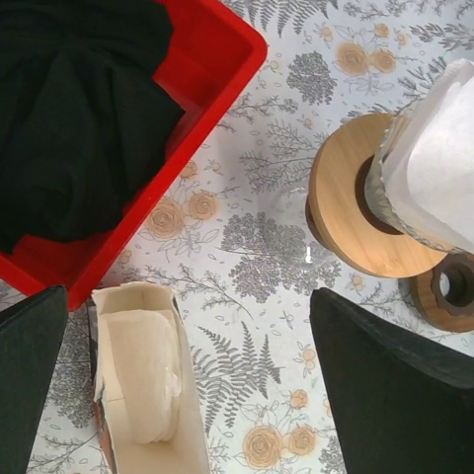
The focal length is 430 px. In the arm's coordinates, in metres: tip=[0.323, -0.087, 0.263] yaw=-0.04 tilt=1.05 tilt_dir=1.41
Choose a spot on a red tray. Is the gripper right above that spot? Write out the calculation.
Red tray: at (206, 71)
Spot straight below the gripper: (149, 303)
Gap right in the image: about 0.064 m
Gap up in the image: about 0.236 m
Image right, in the arm's axes = (cos(yaw), sin(yaw)) = (cos(-0.04), sin(-0.04)) = (0.999, -0.040)
Image up, in the arm's axes = (-sin(yaw), cos(yaw)) = (0.040, 0.999)
Move = gap right * image right + gap up * image up = 0.064 * (0.999, -0.040) + 0.236 * (0.040, 0.999) = (0.073, 0.233) m
New position = tip + move = (0.323, -0.087) + (0.073, 0.233) = (0.396, 0.146) m
Length of the move = sqrt(0.073^2 + 0.233^2) = 0.244 m
Lined up (within 0.02 m)? 0.244 >= 0.02, so no
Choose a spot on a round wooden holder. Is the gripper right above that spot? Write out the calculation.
Round wooden holder: at (375, 249)
Spot straight below the gripper: (149, 303)
Gap right in the image: about 0.153 m
Gap up in the image: about 0.037 m
Image right, in the arm's axes = (cos(yaw), sin(yaw)) = (cos(-0.04), sin(-0.04)) = (0.999, -0.040)
Image up, in the arm's axes = (-sin(yaw), cos(yaw)) = (0.040, 0.999)
Move = gap right * image right + gap up * image up = 0.153 * (0.999, -0.040) + 0.037 * (0.040, 0.999) = (0.154, 0.031) m
New position = tip + move = (0.323, -0.087) + (0.154, 0.031) = (0.477, -0.056) m
Length of the move = sqrt(0.154^2 + 0.031^2) = 0.157 m
Lined up (within 0.02 m)? 0.157 >= 0.02, so no
